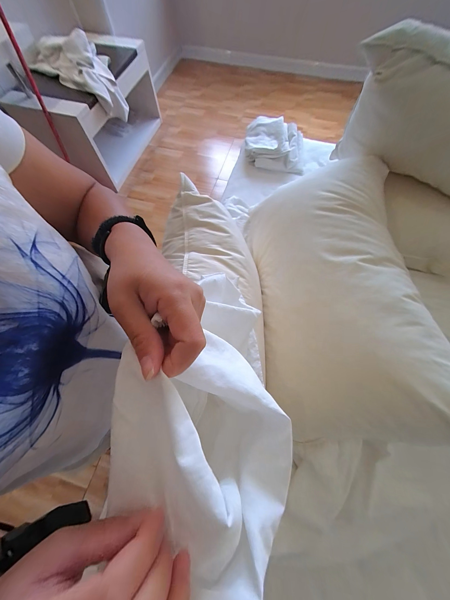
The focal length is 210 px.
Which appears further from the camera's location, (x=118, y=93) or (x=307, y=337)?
(x=118, y=93)

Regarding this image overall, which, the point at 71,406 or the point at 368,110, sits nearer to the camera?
the point at 71,406

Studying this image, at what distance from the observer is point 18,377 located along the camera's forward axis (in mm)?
144

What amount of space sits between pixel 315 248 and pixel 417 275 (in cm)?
40.2

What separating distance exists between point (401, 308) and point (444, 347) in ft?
0.292

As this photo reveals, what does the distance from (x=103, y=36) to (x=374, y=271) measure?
5.864 ft

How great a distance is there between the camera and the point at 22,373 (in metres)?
0.146

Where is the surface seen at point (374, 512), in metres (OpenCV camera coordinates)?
(0.339, 0.481, 0.483)

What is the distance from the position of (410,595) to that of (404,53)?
1176 mm

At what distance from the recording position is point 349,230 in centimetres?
49.1

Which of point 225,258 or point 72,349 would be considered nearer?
point 72,349

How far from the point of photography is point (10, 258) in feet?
0.469

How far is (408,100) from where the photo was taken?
51.9cm

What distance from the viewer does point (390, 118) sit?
55.2 cm

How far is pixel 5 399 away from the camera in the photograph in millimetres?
139

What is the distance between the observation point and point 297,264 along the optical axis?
0.520 metres

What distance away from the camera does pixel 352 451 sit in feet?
1.575

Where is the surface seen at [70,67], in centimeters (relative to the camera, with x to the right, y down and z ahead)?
(-75.1, -113.1, 104.0)

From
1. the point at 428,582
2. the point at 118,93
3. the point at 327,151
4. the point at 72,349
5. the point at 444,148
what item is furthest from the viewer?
the point at 118,93

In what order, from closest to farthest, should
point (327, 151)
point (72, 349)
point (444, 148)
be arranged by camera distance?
1. point (72, 349)
2. point (444, 148)
3. point (327, 151)

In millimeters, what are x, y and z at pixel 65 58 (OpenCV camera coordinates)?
(-770, -1160, 1029)

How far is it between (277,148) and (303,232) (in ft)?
2.018

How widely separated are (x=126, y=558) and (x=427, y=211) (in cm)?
87.2
